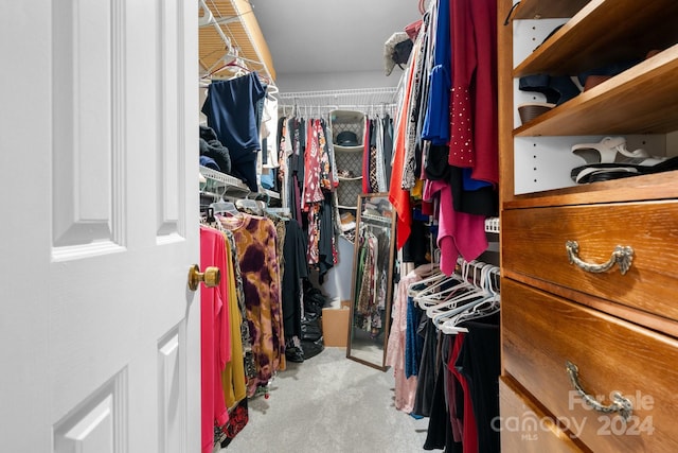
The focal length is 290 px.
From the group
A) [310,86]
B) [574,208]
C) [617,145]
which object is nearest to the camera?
[574,208]

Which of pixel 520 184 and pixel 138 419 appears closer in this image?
pixel 138 419

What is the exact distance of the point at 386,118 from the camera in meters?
2.65

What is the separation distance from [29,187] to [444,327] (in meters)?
1.01

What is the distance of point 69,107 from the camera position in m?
0.36

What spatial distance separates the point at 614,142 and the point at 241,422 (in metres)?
1.90

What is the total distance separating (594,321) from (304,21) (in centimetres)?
258

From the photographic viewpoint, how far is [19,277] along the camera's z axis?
282 mm

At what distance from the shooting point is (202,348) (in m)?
1.13

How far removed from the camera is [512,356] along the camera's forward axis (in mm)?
683

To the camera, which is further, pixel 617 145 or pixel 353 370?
pixel 353 370

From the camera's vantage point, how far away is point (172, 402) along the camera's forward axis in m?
0.59

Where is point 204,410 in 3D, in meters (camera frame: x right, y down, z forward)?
(-0.48, 0.65, 1.02)

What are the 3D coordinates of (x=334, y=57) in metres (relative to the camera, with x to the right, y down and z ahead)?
(-0.05, -1.60, 2.73)

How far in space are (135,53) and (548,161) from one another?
92 centimetres

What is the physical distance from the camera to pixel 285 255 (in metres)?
2.27

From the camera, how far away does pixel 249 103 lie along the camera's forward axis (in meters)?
1.60

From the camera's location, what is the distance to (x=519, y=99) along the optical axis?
73cm

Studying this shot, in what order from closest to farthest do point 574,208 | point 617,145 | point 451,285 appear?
point 574,208
point 617,145
point 451,285

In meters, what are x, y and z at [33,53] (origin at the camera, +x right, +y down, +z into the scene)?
(-0.32, -0.18, 0.30)

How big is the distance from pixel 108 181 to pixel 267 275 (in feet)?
4.43

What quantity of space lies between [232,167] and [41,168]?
1483 mm

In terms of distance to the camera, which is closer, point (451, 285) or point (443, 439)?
point (443, 439)
